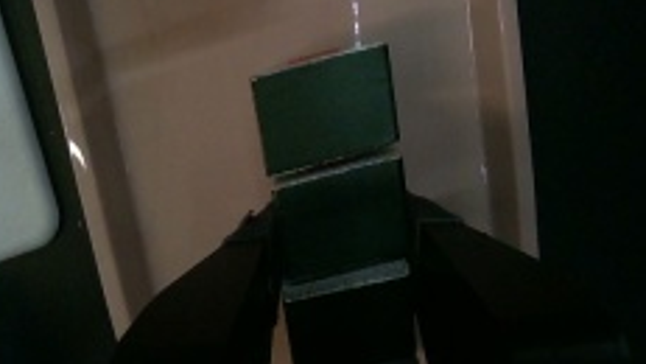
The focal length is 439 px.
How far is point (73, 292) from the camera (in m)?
0.163
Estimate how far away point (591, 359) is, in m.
0.071
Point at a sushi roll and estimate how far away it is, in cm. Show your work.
Location: (336, 118)
Opposite edges: (260, 126), (394, 97)
Span in pixels = √((394 − 260)² + (126 − 97)²) = 137 px
Actual span ≈ 3.5 cm
Depth = focal length × actual span / span in pixels = 439 × 3.5 / 137 = 11.2 cm
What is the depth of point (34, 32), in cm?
14.8
